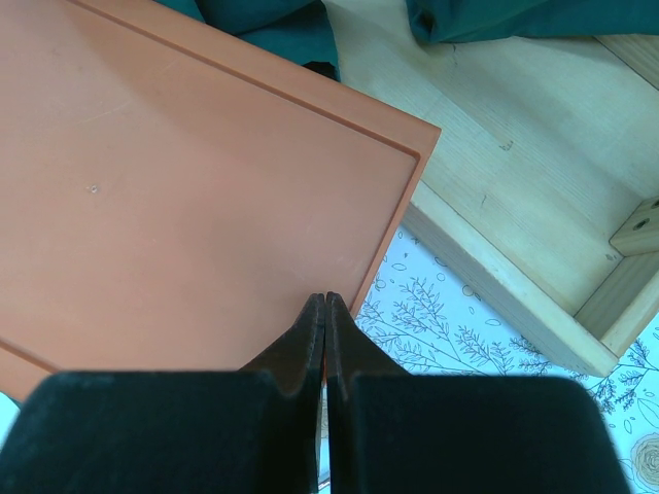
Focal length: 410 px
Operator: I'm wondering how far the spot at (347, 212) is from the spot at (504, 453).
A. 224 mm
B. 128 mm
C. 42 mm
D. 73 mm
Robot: B. 128 mm
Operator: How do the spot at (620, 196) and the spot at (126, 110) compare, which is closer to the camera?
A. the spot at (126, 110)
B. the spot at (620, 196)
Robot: A. the spot at (126, 110)
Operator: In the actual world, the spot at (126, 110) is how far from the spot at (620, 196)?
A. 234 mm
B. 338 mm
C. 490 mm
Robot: B. 338 mm
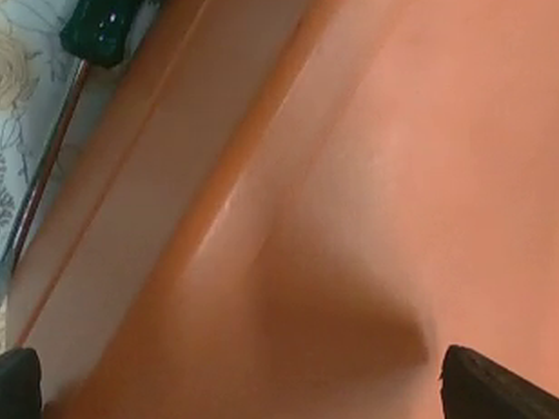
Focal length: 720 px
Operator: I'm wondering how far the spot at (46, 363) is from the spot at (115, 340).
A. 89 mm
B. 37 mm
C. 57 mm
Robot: B. 37 mm
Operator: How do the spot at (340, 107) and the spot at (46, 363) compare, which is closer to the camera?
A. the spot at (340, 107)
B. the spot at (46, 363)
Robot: A. the spot at (340, 107)
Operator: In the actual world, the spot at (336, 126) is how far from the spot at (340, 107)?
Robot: 3 mm.
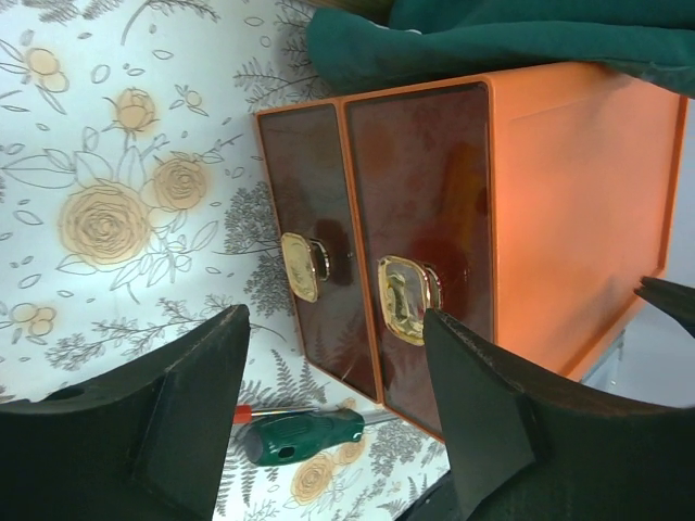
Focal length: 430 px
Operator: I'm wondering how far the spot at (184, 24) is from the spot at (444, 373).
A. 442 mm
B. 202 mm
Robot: B. 202 mm
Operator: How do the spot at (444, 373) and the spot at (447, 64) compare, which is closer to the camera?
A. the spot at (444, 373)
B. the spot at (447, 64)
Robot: A. the spot at (444, 373)
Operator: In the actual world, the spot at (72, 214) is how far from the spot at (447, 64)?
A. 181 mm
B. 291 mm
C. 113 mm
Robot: A. 181 mm
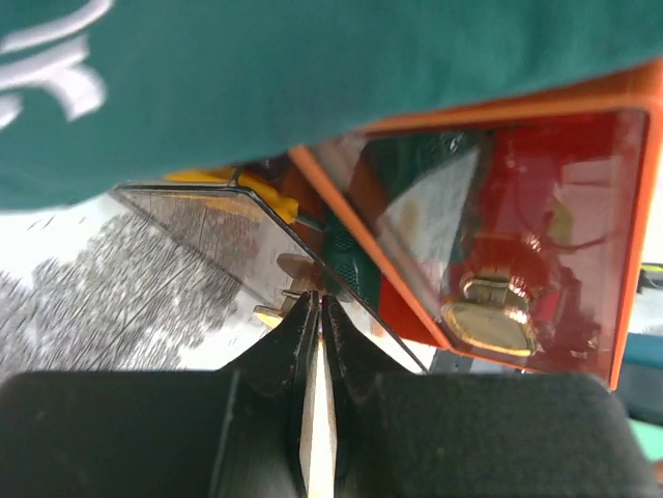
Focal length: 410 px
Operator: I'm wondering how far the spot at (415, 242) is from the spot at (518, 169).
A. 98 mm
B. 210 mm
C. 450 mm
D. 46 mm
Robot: D. 46 mm
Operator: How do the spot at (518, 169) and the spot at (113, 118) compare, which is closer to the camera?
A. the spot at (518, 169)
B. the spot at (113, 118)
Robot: B. the spot at (113, 118)
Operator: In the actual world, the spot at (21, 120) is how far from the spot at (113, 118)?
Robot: 16 mm.
